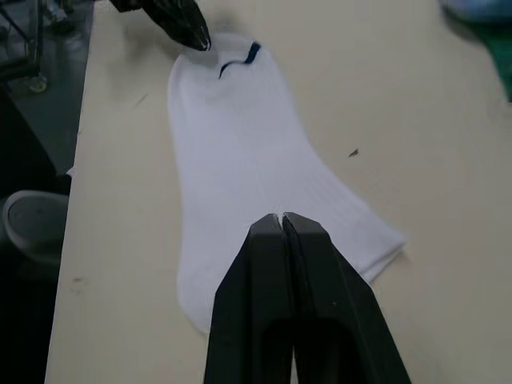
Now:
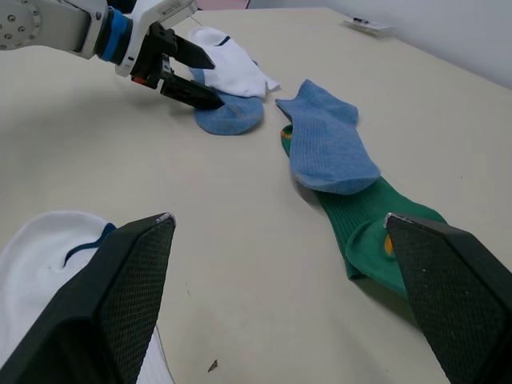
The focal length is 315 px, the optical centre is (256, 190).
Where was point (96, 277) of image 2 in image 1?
on the gripper
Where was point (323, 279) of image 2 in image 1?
[476, 111]
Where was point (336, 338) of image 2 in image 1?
[488, 158]
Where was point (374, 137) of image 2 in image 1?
out of view
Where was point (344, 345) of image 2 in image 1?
[498, 164]
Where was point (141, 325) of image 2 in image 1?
on the gripper
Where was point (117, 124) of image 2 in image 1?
out of view
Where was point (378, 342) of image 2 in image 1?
out of view
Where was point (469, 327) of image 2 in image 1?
on the gripper
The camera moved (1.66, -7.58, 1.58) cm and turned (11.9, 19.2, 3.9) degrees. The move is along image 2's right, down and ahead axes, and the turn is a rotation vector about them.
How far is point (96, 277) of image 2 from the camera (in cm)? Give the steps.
Match in image 1: it moves with the camera, so can't triangulate
Depth by eye ~ 6.2 cm
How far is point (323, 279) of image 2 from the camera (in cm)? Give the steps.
Match in image 1: (476, 111)
Lens distortion: small
Without the rotation = (476, 111) rotated by (-11.9, -19.2, -3.9) degrees = (338, 176)
Shift in y = 176 - 279 = -103 px
Pixels from centre = 176 - 190 = -14 px
Depth = (focal length * move down - pixels from centre * move ahead) / shift = (315 * (-7.58) - (-14) * 1.58) / (-103) = (-2387.7 - (-22.12)) / (-103) = -2365.58 / (-103) = 23.0 cm
